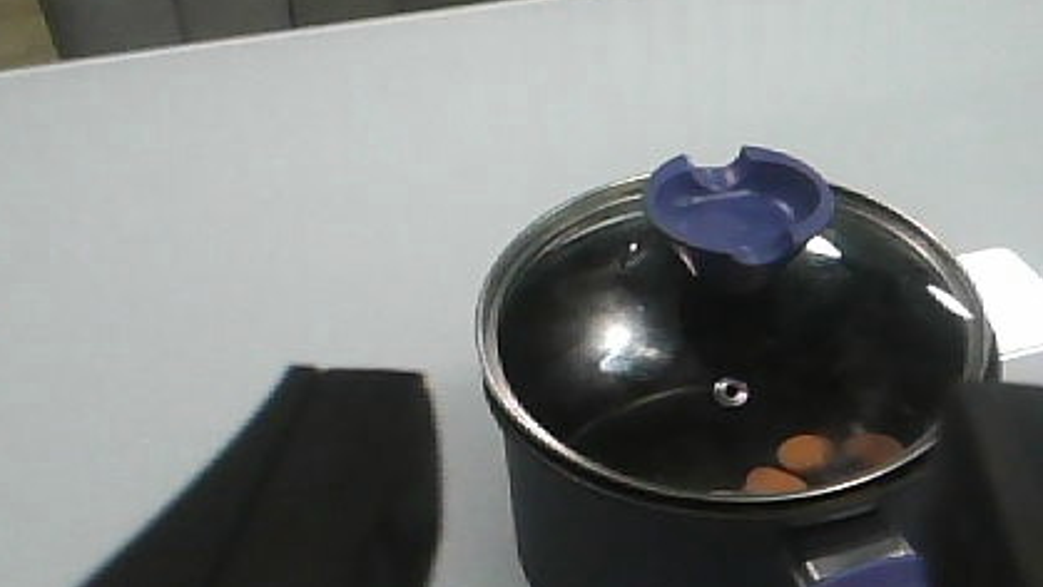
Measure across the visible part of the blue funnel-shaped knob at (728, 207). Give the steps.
Real size ≈ 5.9 cm
Opposite edges: (645, 207), (832, 207)
Size in the image = 832 − 645 = 187 px
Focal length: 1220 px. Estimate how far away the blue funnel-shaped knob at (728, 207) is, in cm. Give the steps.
Distance from the camera = focal length × real size / size in the image = 1220 × 5.9 / 187 = 38.5 cm
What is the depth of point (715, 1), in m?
0.91
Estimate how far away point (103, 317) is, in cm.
57.6
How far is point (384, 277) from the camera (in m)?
0.60
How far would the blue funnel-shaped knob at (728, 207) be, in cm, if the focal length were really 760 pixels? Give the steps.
Distance from the camera = focal length × real size / size in the image = 760 × 5.9 / 187 = 24.0 cm
